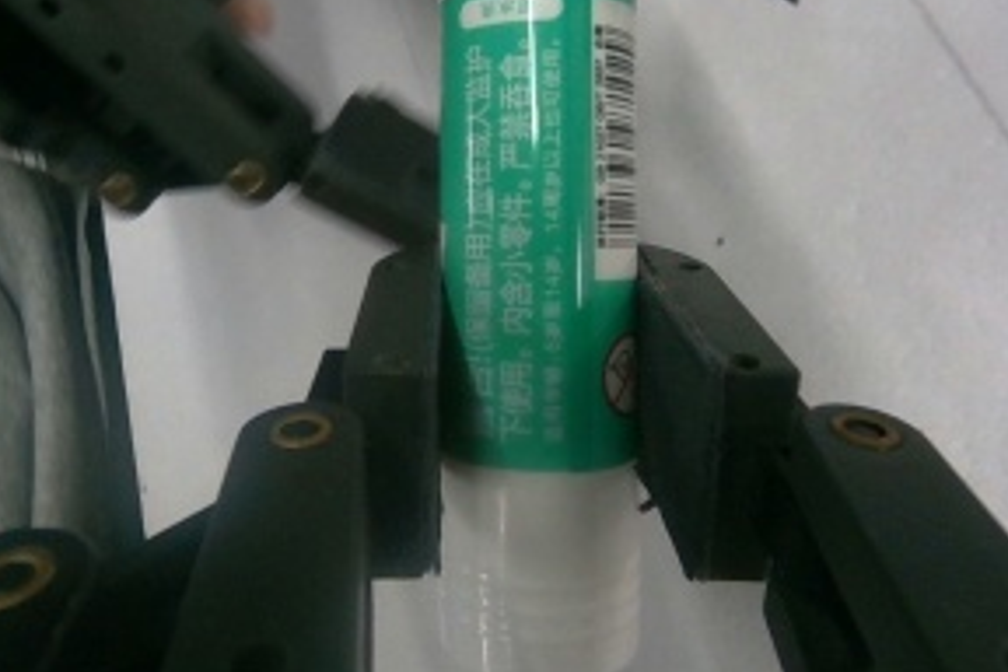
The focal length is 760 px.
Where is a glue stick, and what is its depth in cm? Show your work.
Location: (537, 610)
Opposite edges: (446, 269), (635, 269)
Span in the image = 635 - 446 = 189 px
Physical span: about 2.0 cm
Distance = focal length * physical span / span in the image = 760 * 2.0 / 189 = 8.0 cm
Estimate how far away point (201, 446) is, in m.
0.186
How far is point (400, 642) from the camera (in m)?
0.151
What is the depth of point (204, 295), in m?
0.195
